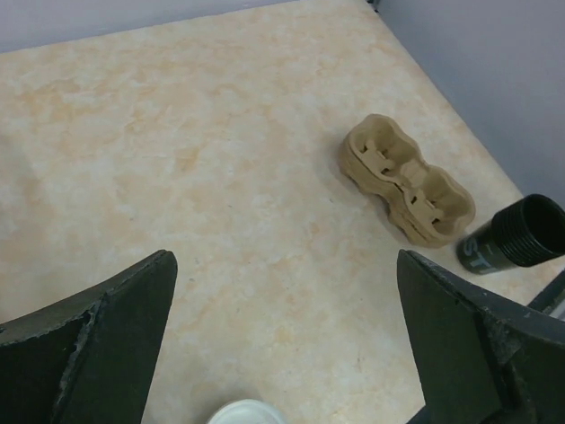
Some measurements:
- Between the spot at pixel <469, 303> and the spot at pixel <357, 144>, which is further from where the shot was taken?
a: the spot at pixel <357, 144> b: the spot at pixel <469, 303>
- a
- Is the spot at pixel <137, 193> located more distant from the camera compared to the spot at pixel <502, 391>?
a: No b: Yes
- b
- is the camera less than 0.3m away from the spot at pixel <172, 53>
a: Yes b: No
- b
- Measure the straight-line distance from the spot at pixel <222, 114> to the spot at pixel <357, 144>.
a: 0.345m b: 0.559m c: 0.904m d: 0.213m
- d
- Estimate how far from the lens the spot at pixel <222, 114> is.
a: 0.854m b: 0.606m
- b
